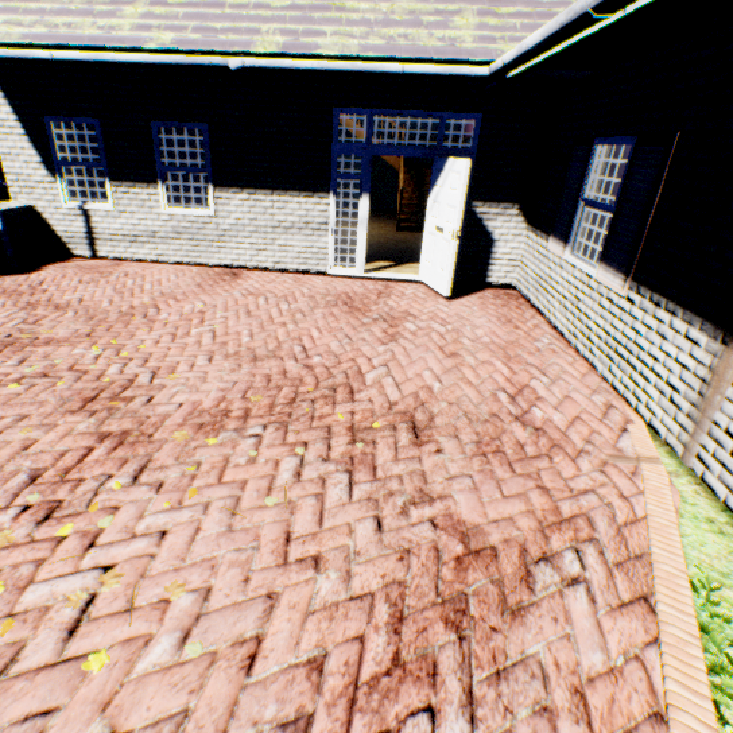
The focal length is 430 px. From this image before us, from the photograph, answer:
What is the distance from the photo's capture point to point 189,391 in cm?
418

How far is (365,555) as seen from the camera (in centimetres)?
269

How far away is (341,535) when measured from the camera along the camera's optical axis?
281 centimetres

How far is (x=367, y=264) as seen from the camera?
30.3 ft

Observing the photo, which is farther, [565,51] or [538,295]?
[538,295]

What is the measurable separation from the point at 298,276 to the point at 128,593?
6838mm

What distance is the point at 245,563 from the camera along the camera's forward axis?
2.54 m

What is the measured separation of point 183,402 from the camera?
4.00 meters

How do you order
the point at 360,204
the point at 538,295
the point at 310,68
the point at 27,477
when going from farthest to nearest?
the point at 360,204
the point at 538,295
the point at 310,68
the point at 27,477

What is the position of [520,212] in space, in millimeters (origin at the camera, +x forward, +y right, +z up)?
(7914, 2793, 2833)

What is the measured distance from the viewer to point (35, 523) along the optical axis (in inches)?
102

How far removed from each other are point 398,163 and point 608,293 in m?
11.3

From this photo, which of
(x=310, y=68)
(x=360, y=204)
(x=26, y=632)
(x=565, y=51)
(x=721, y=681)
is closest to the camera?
(x=26, y=632)

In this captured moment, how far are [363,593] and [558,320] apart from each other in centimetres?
531

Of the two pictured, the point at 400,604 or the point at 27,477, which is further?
the point at 27,477

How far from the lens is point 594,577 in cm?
277

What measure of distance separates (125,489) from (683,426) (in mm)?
4531

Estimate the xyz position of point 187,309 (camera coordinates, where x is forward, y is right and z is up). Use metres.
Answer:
(6.29, -2.69, 0.87)

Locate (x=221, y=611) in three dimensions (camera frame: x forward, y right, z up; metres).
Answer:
(2.27, -0.76, -1.27)

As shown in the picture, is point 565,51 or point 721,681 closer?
point 721,681

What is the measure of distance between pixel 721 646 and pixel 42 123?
36.2 feet

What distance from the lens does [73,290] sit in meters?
6.61

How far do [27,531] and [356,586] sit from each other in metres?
2.00
